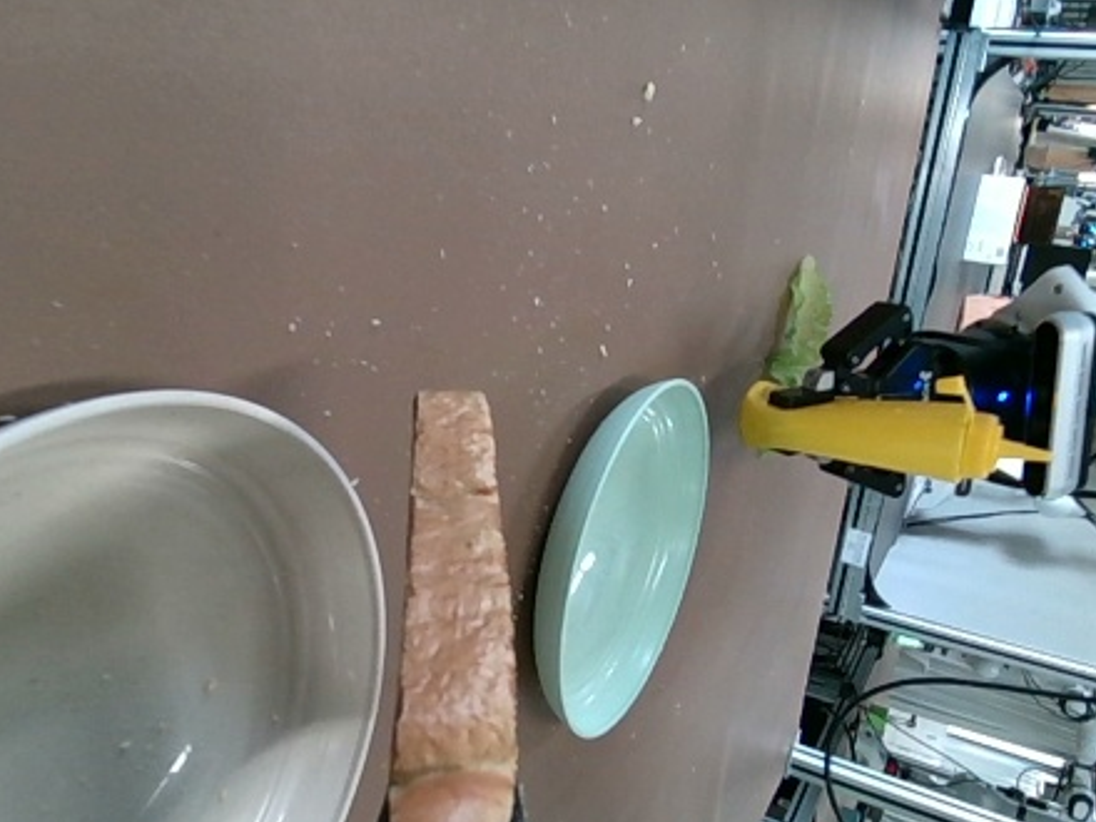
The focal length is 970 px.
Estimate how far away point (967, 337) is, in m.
0.60
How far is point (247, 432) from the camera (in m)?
0.24
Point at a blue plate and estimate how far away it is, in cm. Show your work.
Position in the image: (626, 524)
Edge pixels: (571, 728), (666, 382)
Apparent size = √((666 - 571)² + (728 - 382)²) = 359 px
True size ≈ 19.1 cm
Distance from the camera = focal length · true size / apparent size = 970 · 19.1 / 359 = 51.6 cm
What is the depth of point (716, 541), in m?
0.78
